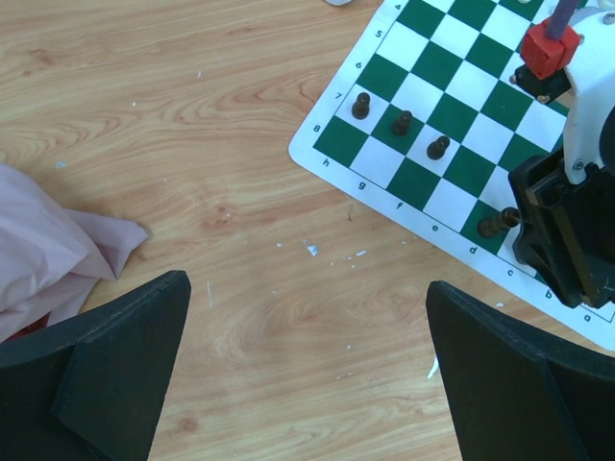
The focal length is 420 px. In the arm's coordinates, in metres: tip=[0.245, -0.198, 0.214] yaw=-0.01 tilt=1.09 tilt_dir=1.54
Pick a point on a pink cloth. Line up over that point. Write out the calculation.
Pink cloth: pixel (5, 256)
Where the gripper would land: (299, 310)
Offset right in the image ≈ -0.175 m
Offset up in the image ≈ 0.022 m
Image right, in the arm's axes = (cos(yaw), sin(yaw)) = (cos(-0.01), sin(-0.01)) = (1.000, -0.010)
Image up, in the arm's axes = (-sin(yaw), cos(yaw)) = (0.010, 1.000)
Move = offset right · image right + offset up · image up = -0.175 · (1.000, -0.010) + 0.022 · (0.010, 1.000) = (-0.175, 0.024) m
Goal = tip + move = (0.245, -0.198) + (-0.175, 0.024) = (0.070, -0.174) m
Distance to move = √((-0.175)² + 0.024²) = 0.177 m
Already lined up (within 0.02 m)? 0.177 ≥ 0.02, so no
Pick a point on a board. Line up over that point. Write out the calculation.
Board: pixel (431, 61)
Where the gripper would land: (299, 310)
Offset right in the image ≈ 0.118 m
Offset up in the image ≈ 0.231 m
Image right, in the arm's axes = (cos(yaw), sin(yaw)) = (cos(-0.01), sin(-0.01)) = (1.000, -0.010)
Image up, in the arm's axes = (-sin(yaw), cos(yaw)) = (0.010, 1.000)
Move = offset right · image right + offset up · image up = 0.118 · (1.000, -0.010) + 0.231 · (0.010, 1.000) = (0.120, 0.230) m
Goal = tip + move = (0.245, -0.198) + (0.120, 0.230) = (0.365, 0.032) m
Distance to move = √(0.120² + 0.230²) = 0.259 m
Already lined up (within 0.02 m)? 0.259 ≥ 0.02, so no
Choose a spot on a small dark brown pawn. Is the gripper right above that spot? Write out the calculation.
Small dark brown pawn: pixel (401, 124)
Where the gripper would land: (299, 310)
Offset right in the image ≈ 0.083 m
Offset up in the image ≈ 0.159 m
Image right, in the arm's axes = (cos(yaw), sin(yaw)) = (cos(-0.01), sin(-0.01)) = (1.000, -0.010)
Image up, in the arm's axes = (-sin(yaw), cos(yaw)) = (0.010, 1.000)
Move = offset right · image right + offset up · image up = 0.083 · (1.000, -0.010) + 0.159 · (0.010, 1.000) = (0.085, 0.158) m
Goal = tip + move = (0.245, -0.198) + (0.085, 0.158) = (0.330, -0.040) m
Distance to move = √(0.085² + 0.158²) = 0.179 m
Lined up (within 0.02 m)? 0.179 ≥ 0.02, so no
